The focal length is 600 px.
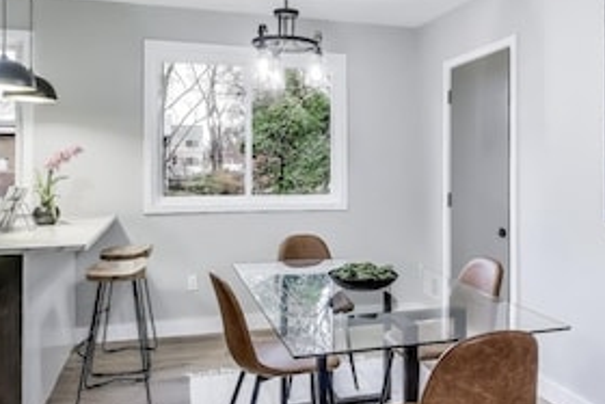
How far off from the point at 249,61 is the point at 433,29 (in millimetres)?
1531

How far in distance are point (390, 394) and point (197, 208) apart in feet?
7.76

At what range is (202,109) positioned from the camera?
4.92 m

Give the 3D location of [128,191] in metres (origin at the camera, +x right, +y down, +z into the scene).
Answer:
(-1.30, -0.07, 4.69)

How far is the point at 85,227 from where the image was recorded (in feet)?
12.7

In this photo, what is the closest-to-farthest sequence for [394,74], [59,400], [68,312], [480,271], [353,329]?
[353,329] < [480,271] < [59,400] < [68,312] < [394,74]

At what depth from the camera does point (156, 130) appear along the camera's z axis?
4767 millimetres

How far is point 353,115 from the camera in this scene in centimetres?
512

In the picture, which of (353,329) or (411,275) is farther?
(411,275)

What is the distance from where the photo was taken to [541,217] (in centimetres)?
340

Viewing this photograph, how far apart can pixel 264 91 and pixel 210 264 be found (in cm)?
149

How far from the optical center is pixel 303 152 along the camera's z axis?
201 inches

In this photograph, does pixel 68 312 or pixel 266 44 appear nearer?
pixel 266 44

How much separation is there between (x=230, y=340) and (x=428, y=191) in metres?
3.02

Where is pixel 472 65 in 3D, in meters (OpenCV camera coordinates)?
(1.33, -1.05, 4.54)

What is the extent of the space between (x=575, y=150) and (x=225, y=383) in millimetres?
2458

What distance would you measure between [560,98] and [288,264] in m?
1.87

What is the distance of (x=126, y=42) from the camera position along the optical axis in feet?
15.3

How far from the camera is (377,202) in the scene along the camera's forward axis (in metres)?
5.17

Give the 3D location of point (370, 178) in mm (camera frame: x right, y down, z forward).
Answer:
(614, -201, 5151)

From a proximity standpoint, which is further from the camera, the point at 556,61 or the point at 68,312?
the point at 68,312

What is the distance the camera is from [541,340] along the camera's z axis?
11.0 feet

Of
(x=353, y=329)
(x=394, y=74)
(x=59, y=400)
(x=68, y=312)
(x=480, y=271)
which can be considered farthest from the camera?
(x=394, y=74)
